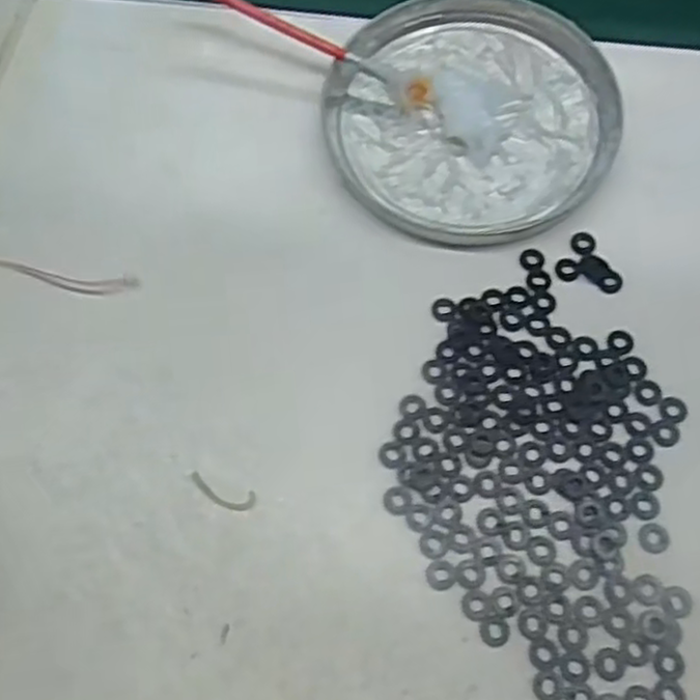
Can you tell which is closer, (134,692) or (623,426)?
(134,692)

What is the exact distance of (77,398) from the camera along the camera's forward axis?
0.304 m

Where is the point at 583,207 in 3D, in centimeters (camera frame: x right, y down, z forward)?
(10.1, -6.1, 32.7)

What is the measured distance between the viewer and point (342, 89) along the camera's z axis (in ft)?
1.166

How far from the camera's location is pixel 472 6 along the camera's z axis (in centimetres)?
36.5

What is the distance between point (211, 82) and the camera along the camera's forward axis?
35.6 cm

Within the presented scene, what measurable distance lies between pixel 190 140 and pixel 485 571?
224mm

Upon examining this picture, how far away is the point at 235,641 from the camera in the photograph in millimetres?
264

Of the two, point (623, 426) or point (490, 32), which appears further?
point (490, 32)

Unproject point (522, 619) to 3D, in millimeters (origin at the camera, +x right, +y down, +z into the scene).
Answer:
(60, 94, 261)

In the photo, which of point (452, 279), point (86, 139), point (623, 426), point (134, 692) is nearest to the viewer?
point (134, 692)

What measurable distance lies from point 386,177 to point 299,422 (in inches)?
4.68

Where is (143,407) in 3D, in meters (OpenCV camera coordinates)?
(-0.081, 0.023, 0.301)

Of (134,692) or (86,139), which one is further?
(86,139)

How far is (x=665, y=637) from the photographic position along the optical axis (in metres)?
0.256

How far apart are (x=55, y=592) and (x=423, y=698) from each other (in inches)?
5.34

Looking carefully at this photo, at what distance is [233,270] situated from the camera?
32.0 cm

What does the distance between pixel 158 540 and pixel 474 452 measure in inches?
4.80

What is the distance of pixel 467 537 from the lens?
273mm

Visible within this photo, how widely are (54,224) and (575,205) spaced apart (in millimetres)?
227

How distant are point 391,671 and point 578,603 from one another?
69mm

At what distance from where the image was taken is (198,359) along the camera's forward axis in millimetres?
307

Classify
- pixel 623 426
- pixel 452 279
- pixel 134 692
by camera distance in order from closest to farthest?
pixel 134 692 < pixel 623 426 < pixel 452 279
